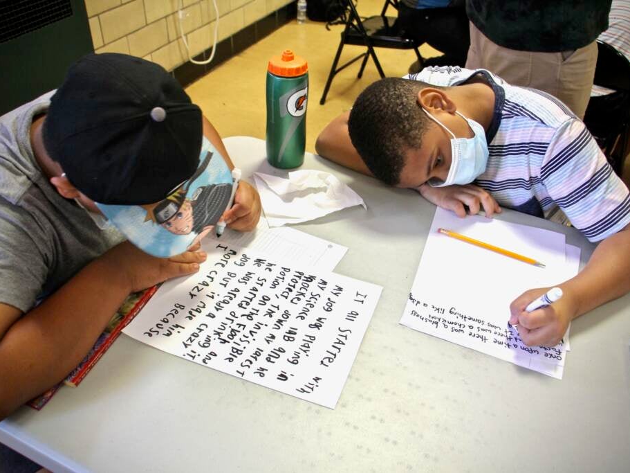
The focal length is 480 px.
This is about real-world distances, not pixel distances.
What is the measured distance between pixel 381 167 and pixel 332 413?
0.51m

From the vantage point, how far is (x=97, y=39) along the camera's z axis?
2.08m

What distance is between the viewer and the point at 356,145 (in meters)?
0.98

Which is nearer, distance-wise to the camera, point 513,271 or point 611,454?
point 611,454

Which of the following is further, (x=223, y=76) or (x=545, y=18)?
(x=223, y=76)

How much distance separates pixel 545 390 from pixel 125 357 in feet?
1.93

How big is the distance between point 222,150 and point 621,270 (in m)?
0.77

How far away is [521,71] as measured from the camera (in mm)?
1325

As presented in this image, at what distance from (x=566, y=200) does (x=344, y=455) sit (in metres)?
0.64

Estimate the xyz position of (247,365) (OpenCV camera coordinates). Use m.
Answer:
(-0.09, 0.18, 0.66)

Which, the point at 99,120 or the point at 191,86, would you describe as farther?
the point at 191,86

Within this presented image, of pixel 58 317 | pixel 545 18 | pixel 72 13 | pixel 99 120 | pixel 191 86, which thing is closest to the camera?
pixel 99 120

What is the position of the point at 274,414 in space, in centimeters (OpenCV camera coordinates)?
(-5, 23, 61)

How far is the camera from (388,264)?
0.84 m

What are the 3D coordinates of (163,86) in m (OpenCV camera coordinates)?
(-0.18, -0.18, 0.57)

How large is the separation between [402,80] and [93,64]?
64cm

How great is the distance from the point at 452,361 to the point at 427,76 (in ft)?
2.25

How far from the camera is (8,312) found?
0.60 metres

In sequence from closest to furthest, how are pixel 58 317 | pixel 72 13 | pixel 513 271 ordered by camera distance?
1. pixel 58 317
2. pixel 513 271
3. pixel 72 13

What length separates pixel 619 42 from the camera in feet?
5.76

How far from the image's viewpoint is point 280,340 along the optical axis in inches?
27.3

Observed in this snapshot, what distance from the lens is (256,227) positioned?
2.94 ft

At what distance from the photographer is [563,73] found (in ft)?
4.20
